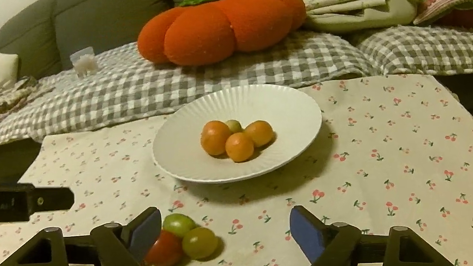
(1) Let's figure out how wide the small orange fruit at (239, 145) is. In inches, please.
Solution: 1.3 inches
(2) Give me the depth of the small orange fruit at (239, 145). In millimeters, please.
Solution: 314 millimeters
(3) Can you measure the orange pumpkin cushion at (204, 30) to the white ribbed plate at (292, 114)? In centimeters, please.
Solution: 21.3 centimeters
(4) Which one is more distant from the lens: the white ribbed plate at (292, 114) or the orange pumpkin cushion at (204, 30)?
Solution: The orange pumpkin cushion
